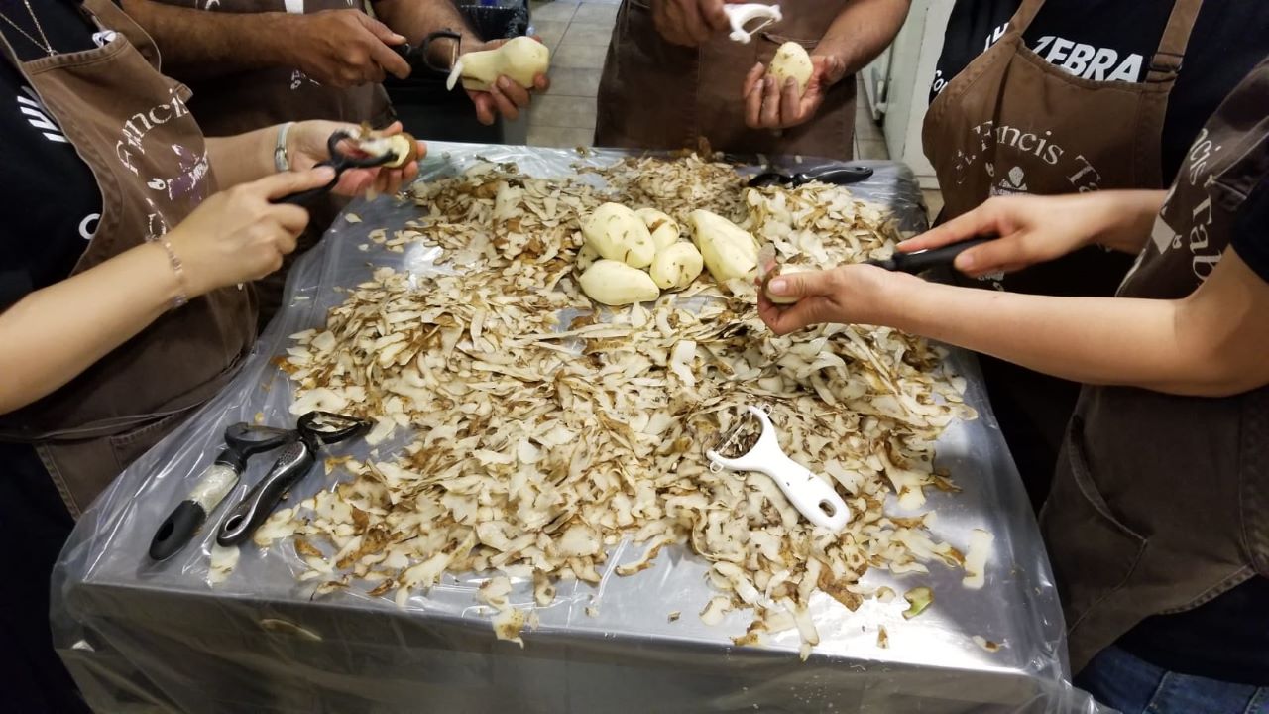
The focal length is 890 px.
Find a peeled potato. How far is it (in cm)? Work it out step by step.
Position in the image: (502, 63)
Edges: (449, 76), (549, 54)
Span in the image = √((549 − 449)² + (76 − 54)²) = 102 px
Physical span ≈ 12.1 cm
Distance from the camera = focal length × physical span / span in the image = 890 × 12.1 / 102 = 105.6 cm
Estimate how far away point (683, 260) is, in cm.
96.4
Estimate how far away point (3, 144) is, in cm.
64.7
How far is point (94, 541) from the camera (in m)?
0.719
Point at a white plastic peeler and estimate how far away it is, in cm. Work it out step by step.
Position in the image: (788, 477)
Edges: (733, 433), (846, 523)
Span in the image = √((846 − 733)² + (523 − 433)²) = 144 px
Physical span ≈ 11.8 cm
Distance from the camera = focal length × physical span / span in the image = 890 × 11.8 / 144 = 72.9 cm
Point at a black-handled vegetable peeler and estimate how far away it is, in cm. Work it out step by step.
Position in the image: (287, 473)
Edges: (218, 542), (343, 415)
Span in the image = √((343 − 218)² + (542 − 415)²) = 178 px
Physical span ≈ 15.2 cm
Distance from the camera = focal length × physical span / span in the image = 890 × 15.2 / 178 = 76.0 cm
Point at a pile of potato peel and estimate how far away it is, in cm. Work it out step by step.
Position in the image: (612, 406)
Edges: (297, 396), (973, 416)
Span in the image = √((973 − 297)² + (416 − 396)²) = 676 px
Physical span ≈ 62.6 cm
Distance from the camera = focal length × physical span / span in the image = 890 × 62.6 / 676 = 82.4 cm
